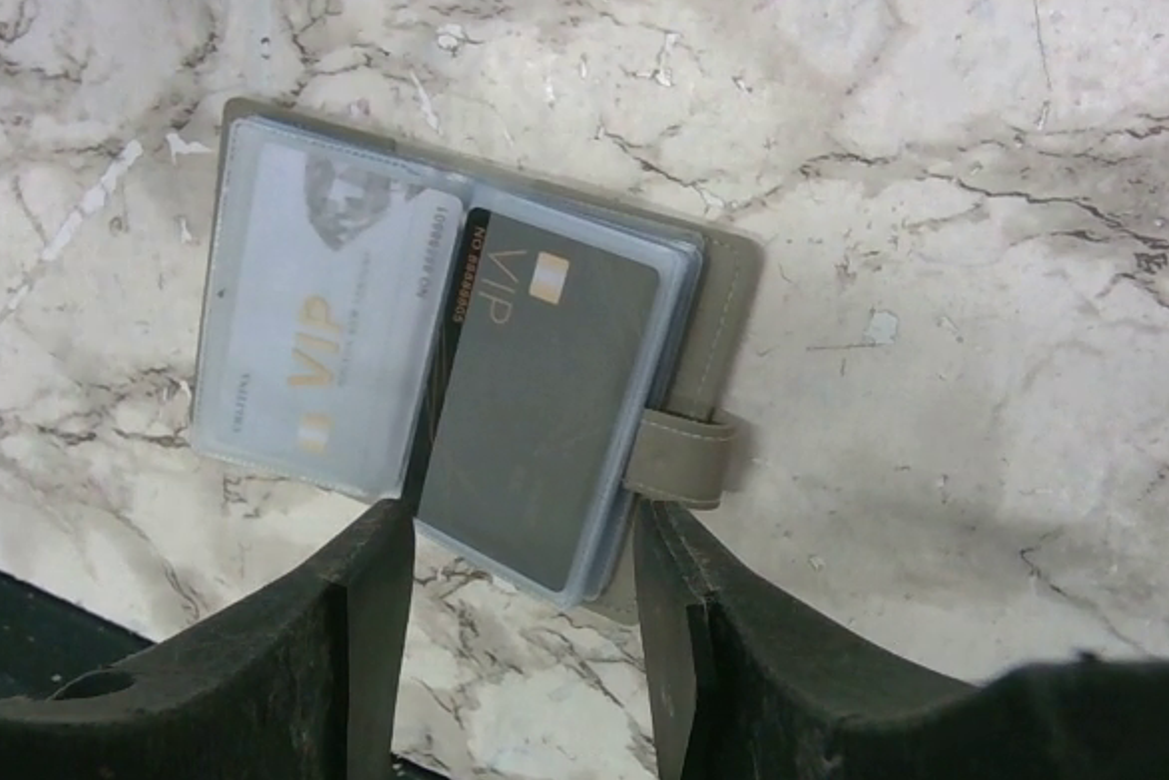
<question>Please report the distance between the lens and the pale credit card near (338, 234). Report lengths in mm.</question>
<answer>226</answer>
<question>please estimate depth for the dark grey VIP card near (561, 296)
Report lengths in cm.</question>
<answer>20.6</answer>
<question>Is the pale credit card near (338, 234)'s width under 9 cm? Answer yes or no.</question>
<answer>Yes</answer>
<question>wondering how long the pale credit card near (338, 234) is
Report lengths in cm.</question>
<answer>9.1</answer>
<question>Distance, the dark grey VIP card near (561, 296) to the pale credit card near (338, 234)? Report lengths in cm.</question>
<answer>6.4</answer>
